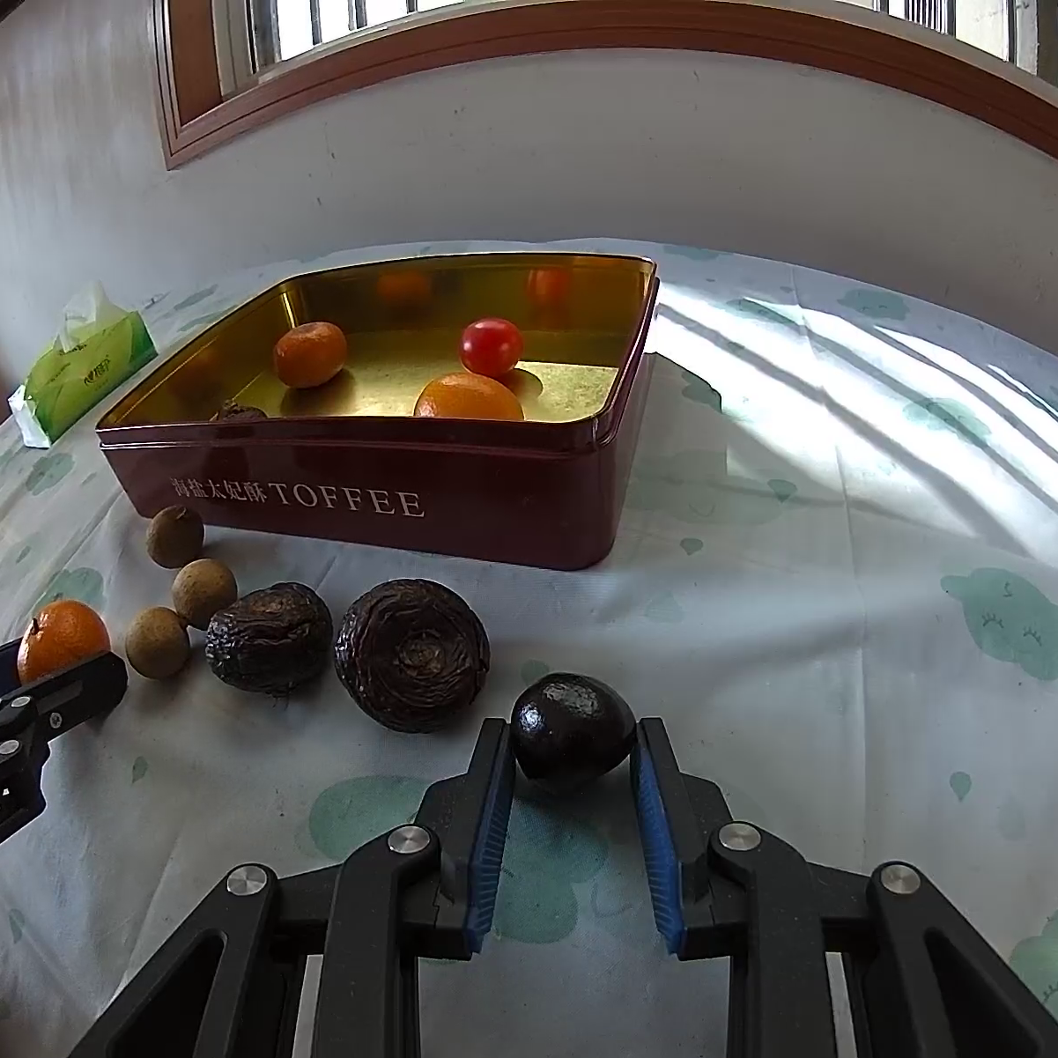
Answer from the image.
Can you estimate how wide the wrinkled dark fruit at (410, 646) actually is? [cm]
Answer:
around 3.7 cm
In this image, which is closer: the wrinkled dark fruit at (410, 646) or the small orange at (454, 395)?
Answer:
the wrinkled dark fruit
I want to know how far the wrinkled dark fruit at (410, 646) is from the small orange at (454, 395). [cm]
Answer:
around 10.3 cm
